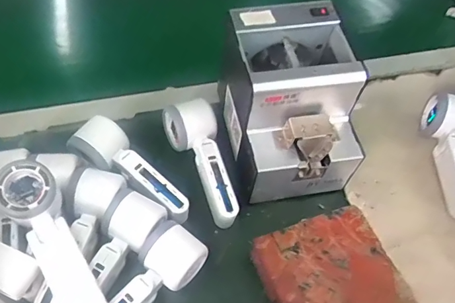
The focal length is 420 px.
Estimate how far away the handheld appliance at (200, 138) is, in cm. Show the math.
Endpoints: (185, 101), (219, 228)
True size ≈ 15.7 cm
Size in the image = √((219 - 185)² + (228 - 101)²) = 131 px
Depth = focal length × true size / size in the image = 420 × 15.7 / 131 = 50.3 cm
